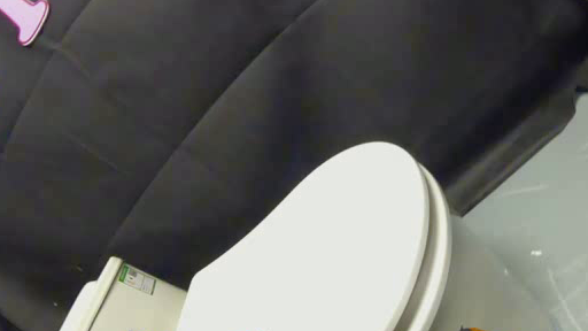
What's the range from the camera to the spot at pixel column 90, row 63 (millimeters)? Digits only.
Answer:
675
Checking: how far is the black cloth wall at column 264, row 22 from my camera right now (millimeters)? Digits only.
Answer:
662
